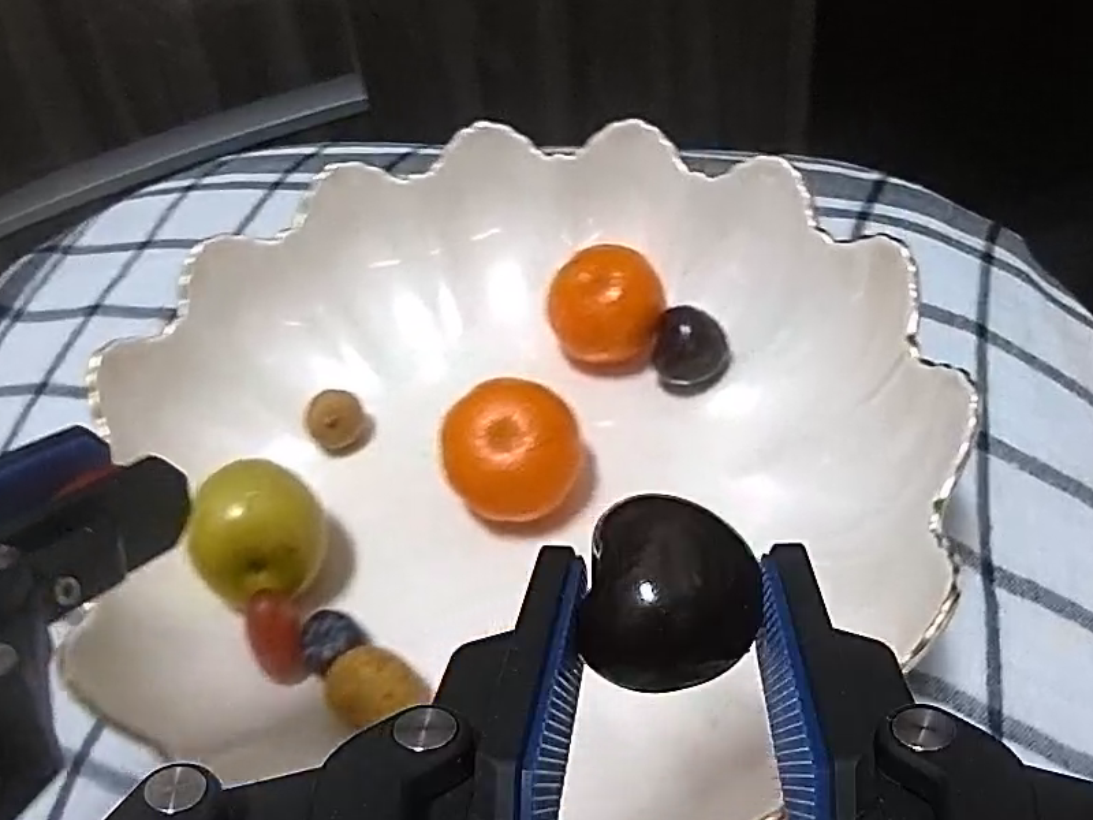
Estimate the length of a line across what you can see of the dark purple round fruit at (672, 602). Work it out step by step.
Real size ≈ 2.7 cm
Opposite edges: (656, 693), (691, 503)
Size in pixels = √((691 - 656)² + (693 - 503)²) = 193 px
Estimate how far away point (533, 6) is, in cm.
65.3
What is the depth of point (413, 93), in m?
0.666
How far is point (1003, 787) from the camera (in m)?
0.068
